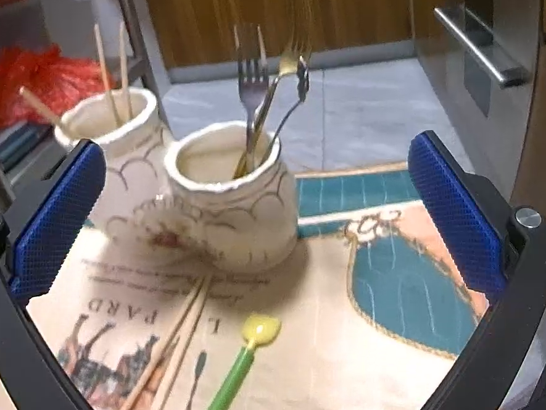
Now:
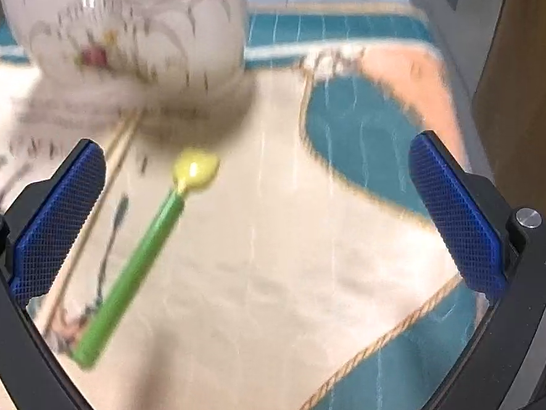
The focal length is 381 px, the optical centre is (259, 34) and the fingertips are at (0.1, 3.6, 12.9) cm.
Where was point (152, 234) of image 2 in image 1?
[229, 382]
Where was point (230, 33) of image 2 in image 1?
[285, 217]
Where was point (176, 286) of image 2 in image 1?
out of view
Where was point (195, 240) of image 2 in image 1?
[265, 384]
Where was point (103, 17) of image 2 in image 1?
[174, 212]
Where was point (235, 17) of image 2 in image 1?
[288, 203]
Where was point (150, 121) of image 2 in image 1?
[218, 288]
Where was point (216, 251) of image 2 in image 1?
[283, 391]
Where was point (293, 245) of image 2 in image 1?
[345, 382]
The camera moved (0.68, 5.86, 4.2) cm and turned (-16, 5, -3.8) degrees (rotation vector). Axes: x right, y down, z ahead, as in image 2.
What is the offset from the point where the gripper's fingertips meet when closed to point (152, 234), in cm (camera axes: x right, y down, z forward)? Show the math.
In image 1: (229, 382)
Lens distortion: noticeable, but triangulation still works here
With the camera's turn undone = (229, 382) rotated by (16, -5, 3.8) degrees = (187, 223)
Parallax in x = 187 − 152 = 35 px
Pixels from centre = 187 − 259 = -72 px
Depth = (focal length × move right − pixels from centre × move ahead) ÷ parallax = (381 × 0.68 − (-72) × 4.2) ÷ 35 = (259.08 − (-302.4)) ÷ 35 = 561.48 ÷ 35 = 16.0 cm
Right of the camera ≈ -5.1 cm
Down from the camera ≈ 9.6 cm
From the fingertips = (right, down, depth) − fingertips = (-5.1, 9.6, 16.0) − (0.1, 3.6, 12.9) = (-5.2, 6.0, 3.1) cm
Between the fingers? no
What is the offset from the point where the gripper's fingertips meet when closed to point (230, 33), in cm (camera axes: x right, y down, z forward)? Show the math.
In image 1: (285, 217)
Lens distortion: too large to triangulate
Depth ≈ 22.5 cm
Right of the camera = (x − centre x) × depth ÷ focal length = (230 − 259) × 22.5 ÷ 381 = -1.7 cm
Down from the camera = (y − centre y) × depth ÷ focal length = (33 − 34) × 22.5 ÷ 381 = -0.1 cm
From the fingertips = (right, down, depth) − fingertips = (-1.7, -0.1, 22.5) − (0.1, 3.6, 12.9) = (-1.8, -3.7, 9.6) cm
Between the fingers? no
